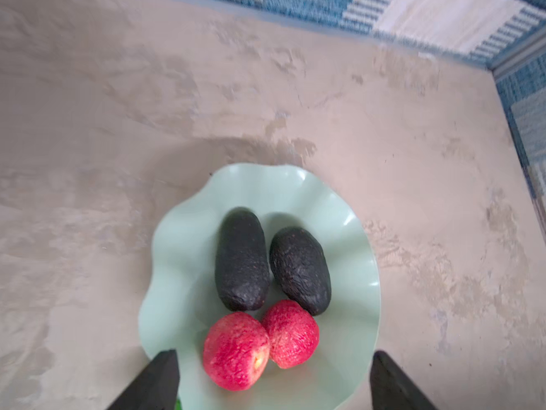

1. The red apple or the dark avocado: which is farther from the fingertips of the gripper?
dark avocado
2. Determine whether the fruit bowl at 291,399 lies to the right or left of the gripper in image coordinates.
right
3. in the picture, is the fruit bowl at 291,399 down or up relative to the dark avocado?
down
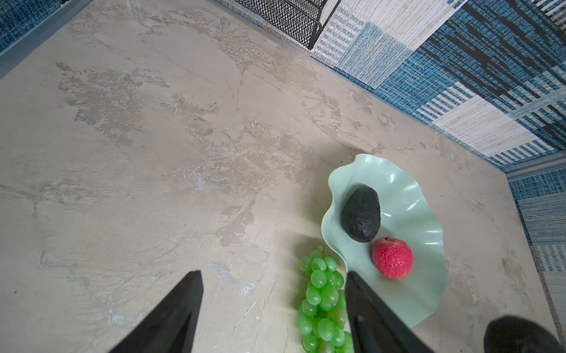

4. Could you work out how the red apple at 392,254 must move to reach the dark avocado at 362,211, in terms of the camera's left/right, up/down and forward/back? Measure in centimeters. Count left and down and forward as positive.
+4.3, -6.0, +0.5
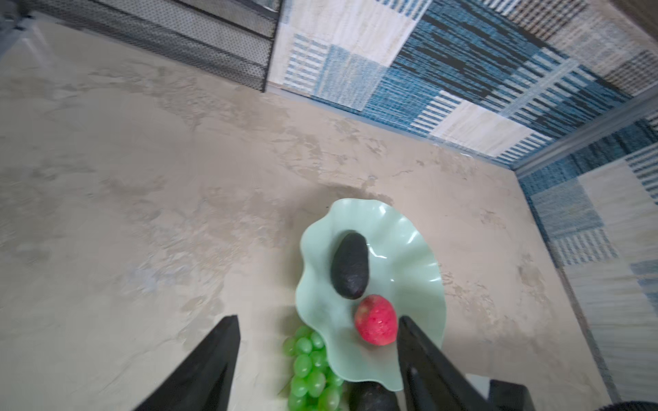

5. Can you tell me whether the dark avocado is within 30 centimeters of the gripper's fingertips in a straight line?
Yes.
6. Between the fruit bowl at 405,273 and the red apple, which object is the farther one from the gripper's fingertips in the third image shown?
fruit bowl
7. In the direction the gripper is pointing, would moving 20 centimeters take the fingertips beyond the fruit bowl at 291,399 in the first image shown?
Yes.
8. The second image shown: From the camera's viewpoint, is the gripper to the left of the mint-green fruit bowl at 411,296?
Yes.
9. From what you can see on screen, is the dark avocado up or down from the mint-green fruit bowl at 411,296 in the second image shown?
up
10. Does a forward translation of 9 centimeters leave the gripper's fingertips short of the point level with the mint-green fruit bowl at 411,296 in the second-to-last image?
Yes.
